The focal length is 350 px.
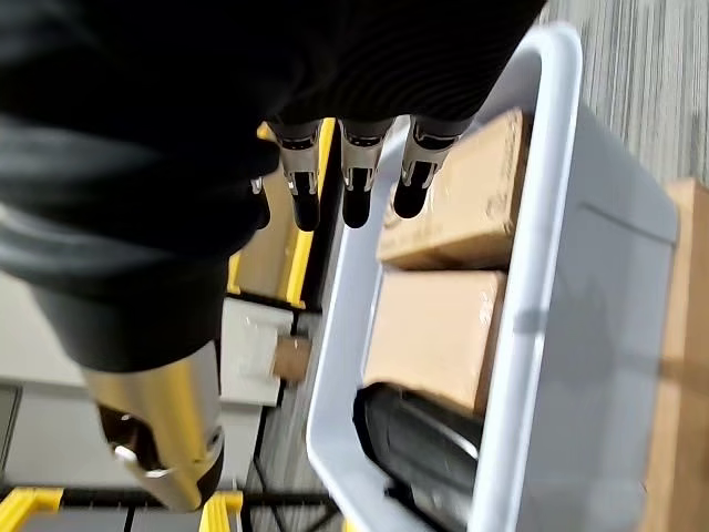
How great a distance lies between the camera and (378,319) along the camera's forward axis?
53.6cm

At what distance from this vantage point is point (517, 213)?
319mm

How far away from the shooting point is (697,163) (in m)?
0.525

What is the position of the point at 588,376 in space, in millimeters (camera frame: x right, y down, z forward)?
(228, 84, 317)

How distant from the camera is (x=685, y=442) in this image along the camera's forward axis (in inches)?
14.66

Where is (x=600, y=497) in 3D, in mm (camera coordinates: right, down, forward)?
(253, 206, 333)

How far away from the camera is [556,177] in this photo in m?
0.244

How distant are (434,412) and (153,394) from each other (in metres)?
0.377

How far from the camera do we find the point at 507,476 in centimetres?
26.5

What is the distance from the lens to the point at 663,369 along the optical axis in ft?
1.240

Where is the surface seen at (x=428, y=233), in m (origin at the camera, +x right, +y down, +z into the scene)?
(0.110, -0.061, 0.423)

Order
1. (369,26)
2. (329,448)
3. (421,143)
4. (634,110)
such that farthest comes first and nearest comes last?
(634,110)
(329,448)
(421,143)
(369,26)

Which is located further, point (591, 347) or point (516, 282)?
point (591, 347)

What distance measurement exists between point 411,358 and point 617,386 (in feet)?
0.686

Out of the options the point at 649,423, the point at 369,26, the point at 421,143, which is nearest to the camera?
the point at 369,26

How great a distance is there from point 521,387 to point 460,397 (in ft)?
0.381

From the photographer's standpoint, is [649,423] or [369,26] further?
[649,423]

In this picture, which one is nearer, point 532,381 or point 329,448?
point 532,381

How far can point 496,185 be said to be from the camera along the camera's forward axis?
1.108ft

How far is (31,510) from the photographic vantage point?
23.92 inches

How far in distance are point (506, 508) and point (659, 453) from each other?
24.4 cm

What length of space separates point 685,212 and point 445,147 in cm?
44.1

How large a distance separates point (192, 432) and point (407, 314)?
1.398 feet
